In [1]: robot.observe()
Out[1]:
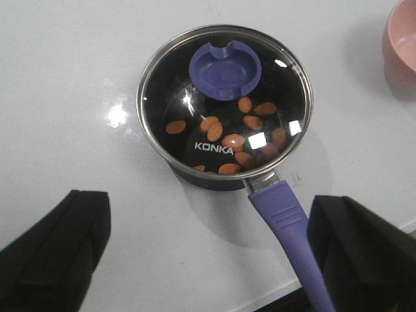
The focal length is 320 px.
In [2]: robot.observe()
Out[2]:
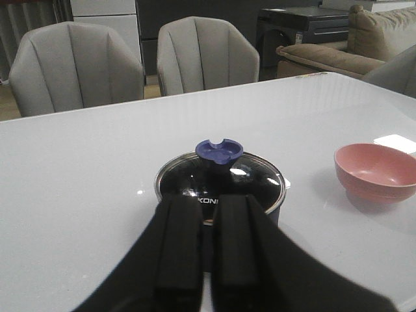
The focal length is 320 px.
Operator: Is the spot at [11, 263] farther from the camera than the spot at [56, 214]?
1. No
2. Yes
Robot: 1. No
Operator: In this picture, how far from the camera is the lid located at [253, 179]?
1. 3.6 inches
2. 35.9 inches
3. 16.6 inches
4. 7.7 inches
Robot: 3. 16.6 inches
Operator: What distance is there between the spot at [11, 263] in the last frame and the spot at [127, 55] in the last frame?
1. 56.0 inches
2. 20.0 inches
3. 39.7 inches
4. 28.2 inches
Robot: 3. 39.7 inches
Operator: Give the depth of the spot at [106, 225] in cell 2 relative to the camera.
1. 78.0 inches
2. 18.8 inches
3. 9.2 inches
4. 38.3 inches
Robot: 2. 18.8 inches
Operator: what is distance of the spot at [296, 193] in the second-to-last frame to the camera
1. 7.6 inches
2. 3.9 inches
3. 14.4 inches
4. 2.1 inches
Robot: 3. 14.4 inches
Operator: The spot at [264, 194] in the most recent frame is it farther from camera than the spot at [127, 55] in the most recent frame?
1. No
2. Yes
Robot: 1. No
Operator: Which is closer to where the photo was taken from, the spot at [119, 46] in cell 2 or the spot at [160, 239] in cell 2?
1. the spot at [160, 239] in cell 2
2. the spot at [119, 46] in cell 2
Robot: 1. the spot at [160, 239] in cell 2
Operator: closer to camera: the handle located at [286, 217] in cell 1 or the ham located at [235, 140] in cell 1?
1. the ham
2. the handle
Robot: 2. the handle
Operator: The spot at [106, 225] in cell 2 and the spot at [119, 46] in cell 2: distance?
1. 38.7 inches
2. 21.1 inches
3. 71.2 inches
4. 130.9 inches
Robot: 1. 38.7 inches
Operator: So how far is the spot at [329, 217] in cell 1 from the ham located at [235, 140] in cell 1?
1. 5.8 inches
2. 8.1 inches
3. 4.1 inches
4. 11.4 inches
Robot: 4. 11.4 inches
